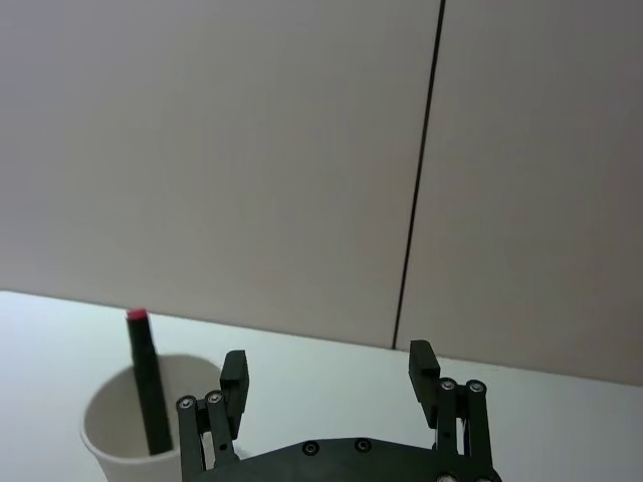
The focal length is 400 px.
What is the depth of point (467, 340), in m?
0.448
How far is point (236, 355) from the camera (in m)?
0.154
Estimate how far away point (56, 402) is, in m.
0.390
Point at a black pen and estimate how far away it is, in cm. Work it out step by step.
Pixel: (144, 353)
Endpoints: (136, 383), (160, 378)
Size in pixels = √((160 − 136)² + (383 − 378)²) = 25 px
True size ≈ 1.5 cm
Depth = focal length × true size ÷ size in pixels = 400 × 1.5 ÷ 25 = 24.0 cm
